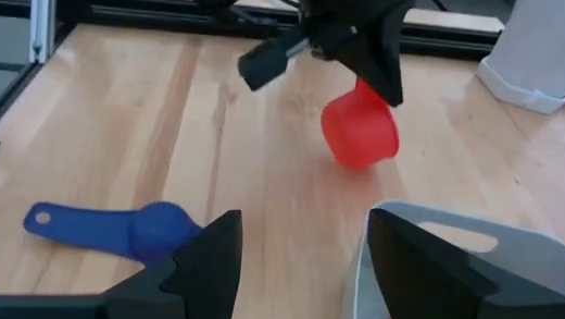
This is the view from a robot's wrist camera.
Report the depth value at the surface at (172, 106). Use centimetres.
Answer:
The surface at (172, 106) sits about 39.6 centimetres away.
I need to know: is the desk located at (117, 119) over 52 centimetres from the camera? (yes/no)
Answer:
No.
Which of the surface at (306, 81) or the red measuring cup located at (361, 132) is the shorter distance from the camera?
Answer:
The red measuring cup located at (361, 132) is closer.
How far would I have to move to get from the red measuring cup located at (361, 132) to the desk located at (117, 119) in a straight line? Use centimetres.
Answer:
25.4 centimetres
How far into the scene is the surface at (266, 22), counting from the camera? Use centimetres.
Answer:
I'd estimate 52.4 centimetres.
